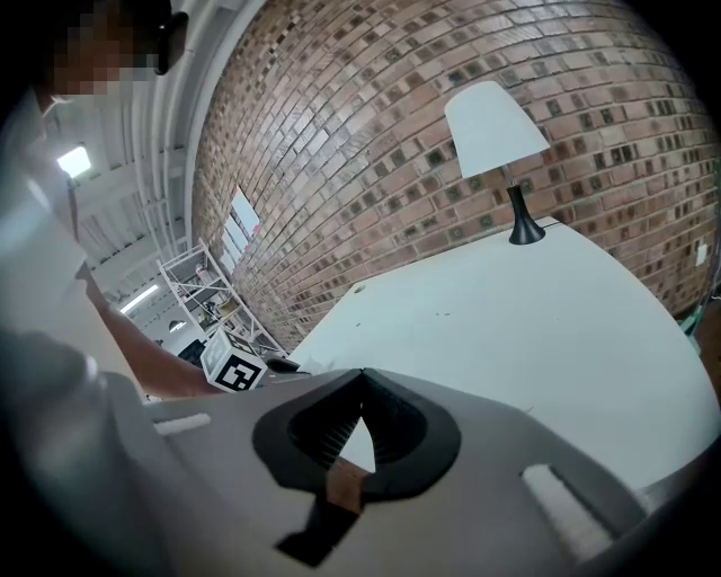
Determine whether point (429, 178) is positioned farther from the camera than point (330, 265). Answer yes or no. No.
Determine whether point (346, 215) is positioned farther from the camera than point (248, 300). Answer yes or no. No.
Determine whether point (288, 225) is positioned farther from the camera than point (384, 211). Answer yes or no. Yes.
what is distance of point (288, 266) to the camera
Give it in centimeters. 103.7 cm.
